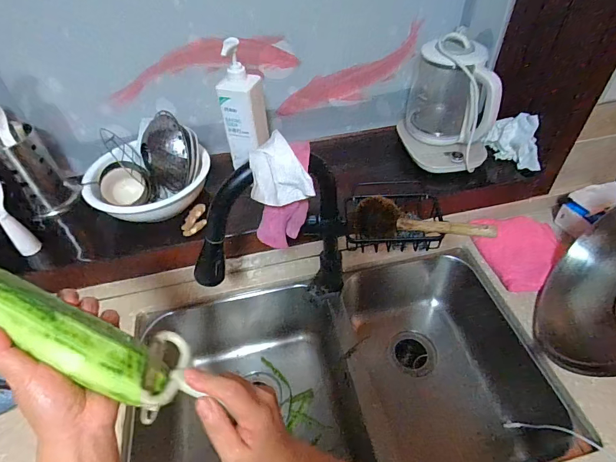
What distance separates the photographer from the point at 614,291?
24.24 inches

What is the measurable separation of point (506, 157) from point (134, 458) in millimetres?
989

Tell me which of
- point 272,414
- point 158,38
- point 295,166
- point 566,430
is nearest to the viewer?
point 272,414

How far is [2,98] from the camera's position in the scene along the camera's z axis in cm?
72.5

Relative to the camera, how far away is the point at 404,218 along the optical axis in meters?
0.627

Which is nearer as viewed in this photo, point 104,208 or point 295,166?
point 295,166

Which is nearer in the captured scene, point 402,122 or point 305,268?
point 305,268

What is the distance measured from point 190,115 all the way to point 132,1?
0.748ft

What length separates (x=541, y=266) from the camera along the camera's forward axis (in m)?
0.747

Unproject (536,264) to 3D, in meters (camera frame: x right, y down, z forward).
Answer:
(0.475, 0.070, 0.756)

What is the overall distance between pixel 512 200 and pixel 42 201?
102.8cm

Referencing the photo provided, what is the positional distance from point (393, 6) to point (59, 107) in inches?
28.16

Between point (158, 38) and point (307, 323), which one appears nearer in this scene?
point (158, 38)

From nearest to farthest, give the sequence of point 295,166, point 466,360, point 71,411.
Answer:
point 71,411 → point 295,166 → point 466,360

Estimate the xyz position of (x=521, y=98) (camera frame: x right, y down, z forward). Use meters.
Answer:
(0.475, -0.294, 0.808)

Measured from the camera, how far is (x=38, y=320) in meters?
0.306

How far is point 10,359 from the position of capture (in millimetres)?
296

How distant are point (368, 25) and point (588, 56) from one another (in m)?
0.421

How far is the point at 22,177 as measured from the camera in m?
0.740

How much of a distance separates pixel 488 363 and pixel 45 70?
1059 millimetres

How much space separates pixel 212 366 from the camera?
0.889m

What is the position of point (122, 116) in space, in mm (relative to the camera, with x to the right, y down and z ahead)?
(-394, -245, 804)

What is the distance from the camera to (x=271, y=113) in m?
0.864
